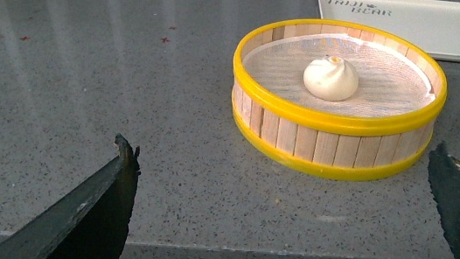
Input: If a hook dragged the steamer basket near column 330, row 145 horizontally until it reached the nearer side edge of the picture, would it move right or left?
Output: Right
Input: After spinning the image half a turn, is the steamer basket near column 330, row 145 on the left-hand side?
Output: Yes
